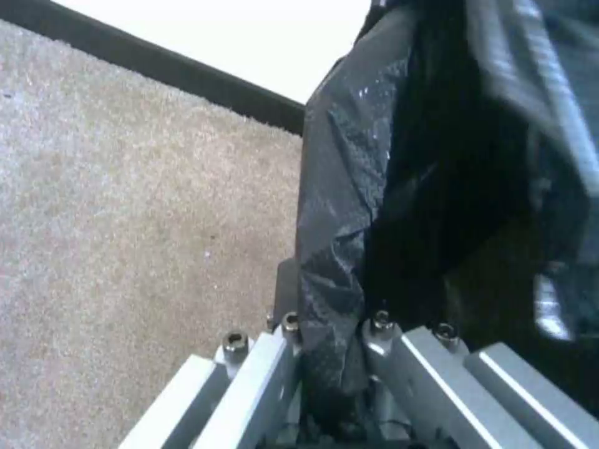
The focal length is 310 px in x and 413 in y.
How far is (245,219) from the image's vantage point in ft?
1.62

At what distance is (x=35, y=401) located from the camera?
0.33 m

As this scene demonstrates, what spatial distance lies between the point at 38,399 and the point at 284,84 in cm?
46.7

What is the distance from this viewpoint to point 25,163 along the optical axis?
0.42m

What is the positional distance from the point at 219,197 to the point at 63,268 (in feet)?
0.71

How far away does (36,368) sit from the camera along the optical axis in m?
0.34

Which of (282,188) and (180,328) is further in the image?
(282,188)

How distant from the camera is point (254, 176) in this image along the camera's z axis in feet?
1.74

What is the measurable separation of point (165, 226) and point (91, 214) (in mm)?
96

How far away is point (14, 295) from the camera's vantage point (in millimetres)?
358

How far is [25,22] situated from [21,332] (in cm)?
38.4

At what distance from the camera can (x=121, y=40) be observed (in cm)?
49.5

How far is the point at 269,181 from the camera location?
535 mm

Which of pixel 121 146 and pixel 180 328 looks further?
pixel 121 146

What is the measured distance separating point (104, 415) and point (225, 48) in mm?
423

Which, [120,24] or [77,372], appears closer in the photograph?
[77,372]

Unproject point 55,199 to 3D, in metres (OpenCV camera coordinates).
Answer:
(-0.332, -0.028, 0.412)

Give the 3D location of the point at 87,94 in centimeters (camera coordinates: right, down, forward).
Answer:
(-33.8, -16.0, 48.4)

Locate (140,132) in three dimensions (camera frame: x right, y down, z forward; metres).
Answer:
(-0.254, -0.115, 0.489)

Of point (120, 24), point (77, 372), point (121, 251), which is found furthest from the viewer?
point (120, 24)

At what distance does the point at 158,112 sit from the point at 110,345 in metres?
0.29

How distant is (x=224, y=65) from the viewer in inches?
20.33

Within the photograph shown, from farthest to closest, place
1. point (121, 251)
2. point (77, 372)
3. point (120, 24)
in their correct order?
point (120, 24), point (121, 251), point (77, 372)
